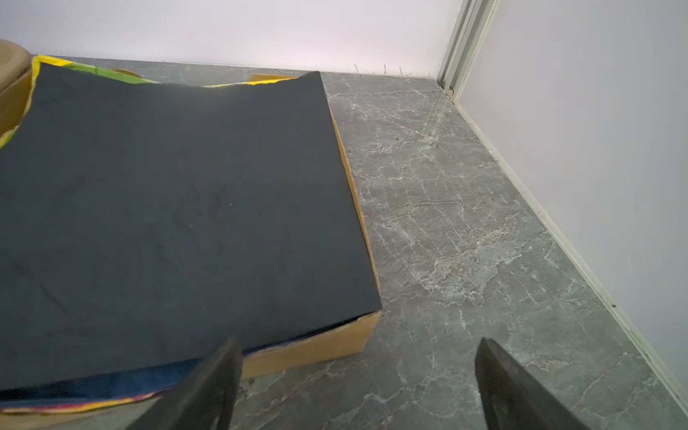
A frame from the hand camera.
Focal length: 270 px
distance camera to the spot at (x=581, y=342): 19 centimeters
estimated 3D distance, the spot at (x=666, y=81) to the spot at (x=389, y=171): 22 centimeters
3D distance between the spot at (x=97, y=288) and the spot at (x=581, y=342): 28 centimeters
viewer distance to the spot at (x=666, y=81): 19 centimeters
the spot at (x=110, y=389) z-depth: 12 centimeters
